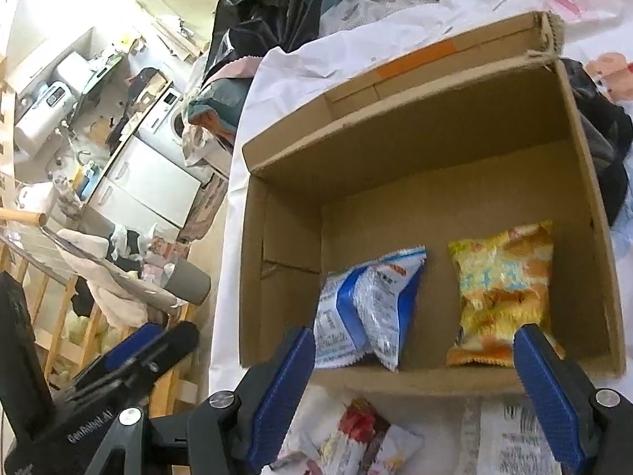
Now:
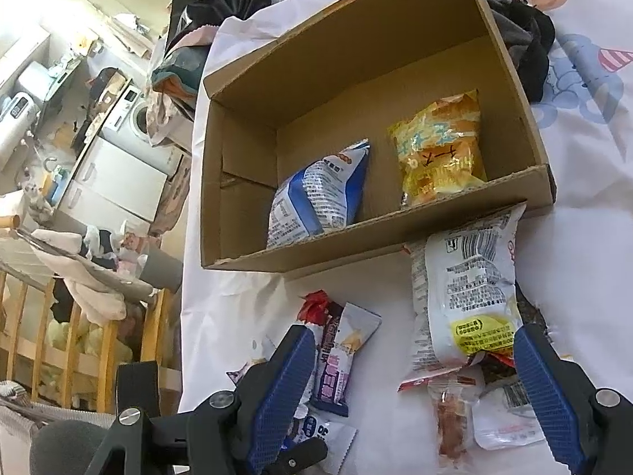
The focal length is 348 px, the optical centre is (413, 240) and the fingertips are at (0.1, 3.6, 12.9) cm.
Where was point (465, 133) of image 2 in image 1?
[537, 279]
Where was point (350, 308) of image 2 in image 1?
[396, 429]
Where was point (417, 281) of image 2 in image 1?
[468, 427]
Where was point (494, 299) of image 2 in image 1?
[543, 474]
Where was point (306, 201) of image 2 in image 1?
[357, 320]
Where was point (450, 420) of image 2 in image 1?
out of view
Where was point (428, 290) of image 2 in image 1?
[479, 443]
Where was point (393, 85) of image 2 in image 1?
[457, 185]
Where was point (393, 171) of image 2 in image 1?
[451, 294]
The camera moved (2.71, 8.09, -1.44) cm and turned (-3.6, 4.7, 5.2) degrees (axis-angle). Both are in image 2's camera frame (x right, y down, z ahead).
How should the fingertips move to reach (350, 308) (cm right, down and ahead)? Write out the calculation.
In image 1: (396, 429)
Lens distortion: too large to triangulate
Estimated depth ≈ 26.2 cm
Right of the camera = (x − centre x) × depth / focal length = (350 − 413) × 26.2 / 348 = -4.7 cm
Down from the camera = (y − centre y) × depth / focal length = (308 − 240) × 26.2 / 348 = 5.1 cm
Offset = (right, down, depth) − fingertips = (-4.7, 5.1, 26.2) − (0.1, 3.6, 12.9) = (-4.8, 1.5, 13.3) cm
Between the fingers? no
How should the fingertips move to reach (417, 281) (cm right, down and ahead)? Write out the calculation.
In image 1: (468, 427)
Lens distortion: too large to triangulate
Estimated depth ≈ 23.1 cm
Right of the camera = (x − centre x) × depth / focal length = (417 − 413) × 23.1 / 348 = 0.3 cm
Down from the camera = (y − centre y) × depth / focal length = (281 − 240) × 23.1 / 348 = 2.7 cm
Offset = (right, down, depth) − fingertips = (0.3, 2.7, 23.1) − (0.1, 3.6, 12.9) = (0.2, -0.9, 10.2) cm
Between the fingers? no
